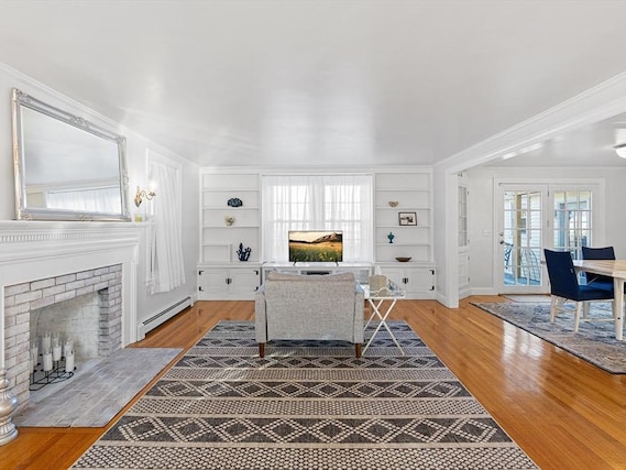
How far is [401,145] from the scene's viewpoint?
4955 mm

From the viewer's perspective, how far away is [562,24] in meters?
1.96

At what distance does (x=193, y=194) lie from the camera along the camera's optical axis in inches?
247

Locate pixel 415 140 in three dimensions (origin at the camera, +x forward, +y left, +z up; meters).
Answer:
(4.65, -1.29, 1.19)

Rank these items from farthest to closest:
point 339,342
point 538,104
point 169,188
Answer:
point 169,188 > point 339,342 > point 538,104

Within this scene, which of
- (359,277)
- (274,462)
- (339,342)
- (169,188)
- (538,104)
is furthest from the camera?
(359,277)

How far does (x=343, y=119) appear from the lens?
367 centimetres

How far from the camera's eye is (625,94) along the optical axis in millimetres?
2644

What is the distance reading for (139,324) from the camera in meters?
4.24

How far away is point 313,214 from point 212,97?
12.2 feet

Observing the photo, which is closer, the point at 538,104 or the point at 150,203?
the point at 538,104

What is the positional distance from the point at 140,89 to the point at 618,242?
8.13 metres

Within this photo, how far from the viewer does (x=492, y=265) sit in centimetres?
682

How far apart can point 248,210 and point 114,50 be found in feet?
14.7

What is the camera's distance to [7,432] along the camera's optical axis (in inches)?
87.7

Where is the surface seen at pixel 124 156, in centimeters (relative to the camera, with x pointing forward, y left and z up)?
(394, 202, 84)

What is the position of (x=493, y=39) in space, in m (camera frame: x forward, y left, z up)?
(2.10, -1.03, 1.12)

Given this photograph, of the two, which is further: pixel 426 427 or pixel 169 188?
pixel 169 188

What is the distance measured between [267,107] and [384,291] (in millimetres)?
2128

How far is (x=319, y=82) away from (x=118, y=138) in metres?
2.37

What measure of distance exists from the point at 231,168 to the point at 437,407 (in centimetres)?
518

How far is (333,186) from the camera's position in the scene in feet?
21.7

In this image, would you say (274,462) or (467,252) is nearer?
(274,462)
